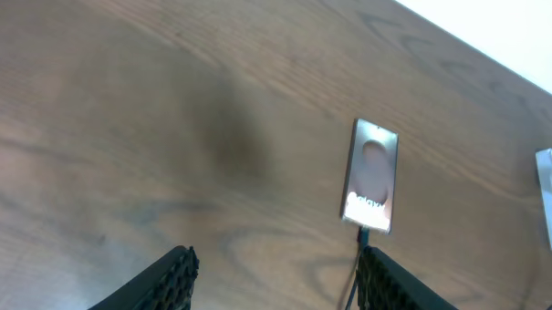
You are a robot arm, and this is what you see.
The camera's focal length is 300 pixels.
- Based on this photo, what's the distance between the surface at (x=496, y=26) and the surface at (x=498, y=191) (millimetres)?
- roughly 345 millimetres
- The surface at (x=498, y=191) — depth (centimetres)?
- roughly 52.8 centimetres
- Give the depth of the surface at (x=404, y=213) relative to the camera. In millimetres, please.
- roughly 436 millimetres
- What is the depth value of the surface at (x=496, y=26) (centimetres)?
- roughly 60.9 centimetres
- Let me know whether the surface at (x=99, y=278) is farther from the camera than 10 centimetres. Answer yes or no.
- yes
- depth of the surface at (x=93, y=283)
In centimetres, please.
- roughly 27.9 centimetres
